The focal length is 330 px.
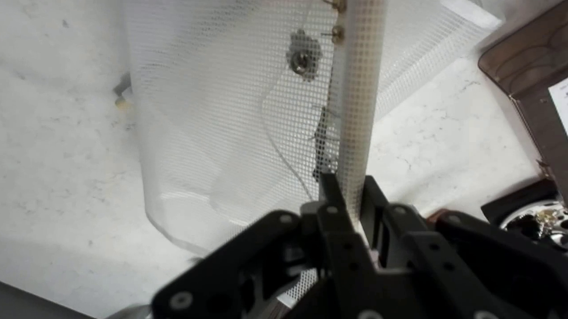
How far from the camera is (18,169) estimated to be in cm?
37.3

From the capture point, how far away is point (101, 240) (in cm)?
45.5

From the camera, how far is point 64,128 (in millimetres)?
337

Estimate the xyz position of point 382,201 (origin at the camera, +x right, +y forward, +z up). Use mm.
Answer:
(42, 137, -18)

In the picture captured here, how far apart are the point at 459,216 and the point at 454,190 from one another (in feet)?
0.975

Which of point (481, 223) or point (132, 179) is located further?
point (132, 179)

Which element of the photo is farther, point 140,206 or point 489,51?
point 140,206

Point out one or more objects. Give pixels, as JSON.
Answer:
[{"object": "pale mesh blind", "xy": [212, 132]}]

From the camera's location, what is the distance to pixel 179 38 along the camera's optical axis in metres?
0.269

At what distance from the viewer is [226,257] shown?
99mm

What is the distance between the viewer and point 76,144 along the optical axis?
349 millimetres

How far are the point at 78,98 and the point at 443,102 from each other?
347mm

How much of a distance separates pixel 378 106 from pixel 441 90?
0.059 m

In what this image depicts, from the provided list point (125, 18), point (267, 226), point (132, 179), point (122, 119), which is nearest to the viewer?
point (267, 226)

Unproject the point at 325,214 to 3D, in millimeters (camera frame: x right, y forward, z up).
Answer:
(16, 125, -21)

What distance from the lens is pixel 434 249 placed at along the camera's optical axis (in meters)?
0.096

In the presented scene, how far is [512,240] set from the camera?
0.350 ft

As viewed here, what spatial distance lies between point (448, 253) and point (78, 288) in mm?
614
